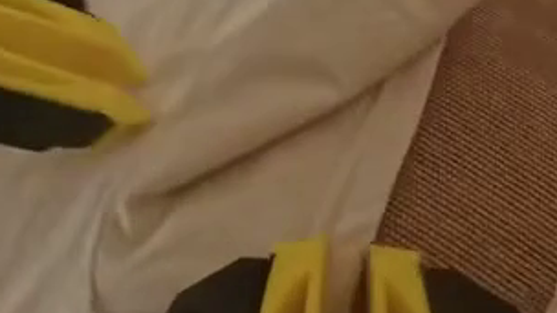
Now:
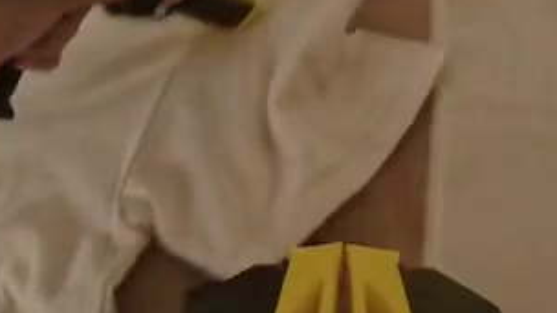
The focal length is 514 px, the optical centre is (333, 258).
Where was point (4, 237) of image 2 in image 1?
out of view
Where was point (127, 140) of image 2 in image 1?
[114, 185]
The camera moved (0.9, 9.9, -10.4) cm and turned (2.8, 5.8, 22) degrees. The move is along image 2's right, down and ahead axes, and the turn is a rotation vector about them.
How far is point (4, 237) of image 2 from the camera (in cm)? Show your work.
In image 1: out of view, so can't triangulate
Depth by eye ≈ 29.9 cm
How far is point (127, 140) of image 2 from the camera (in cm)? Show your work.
In image 1: (114, 185)
Lens distortion: too large to triangulate
Depth by eye ≈ 31.8 cm
